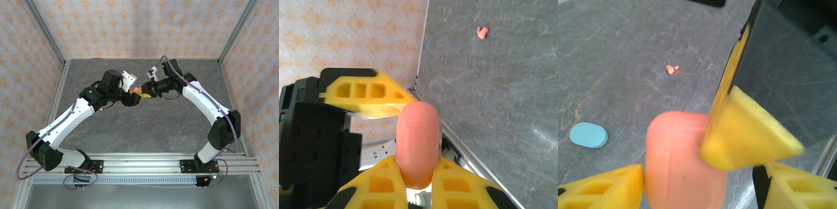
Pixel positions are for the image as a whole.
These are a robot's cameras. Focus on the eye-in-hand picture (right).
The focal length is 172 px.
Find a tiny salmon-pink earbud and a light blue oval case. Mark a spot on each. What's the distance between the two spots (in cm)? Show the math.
Tiny salmon-pink earbud: pixel (672, 68), depth ≈ 39.9 cm
Light blue oval case: pixel (588, 135), depth ≈ 29.9 cm
Gap across the image ≈ 19.3 cm
Depth gap = 39.9 − 29.9 = 10.0 cm
Total distance = √(gap across the image² + depth gap²) = √(19.3² + 10.0²) = 21.7 cm
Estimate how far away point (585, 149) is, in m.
0.311
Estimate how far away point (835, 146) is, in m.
0.416
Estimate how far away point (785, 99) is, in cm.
6.1
